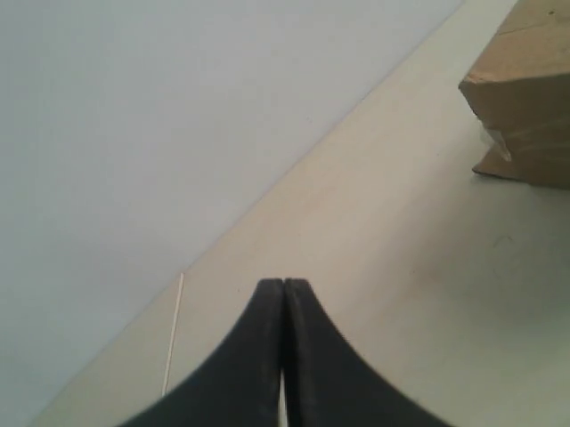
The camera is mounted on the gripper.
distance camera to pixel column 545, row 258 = 28.3cm
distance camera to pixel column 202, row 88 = 60.6cm
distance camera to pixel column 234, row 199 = 69.7cm
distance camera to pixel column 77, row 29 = 54.4cm
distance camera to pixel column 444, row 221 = 37.2cm
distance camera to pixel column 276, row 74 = 61.5cm
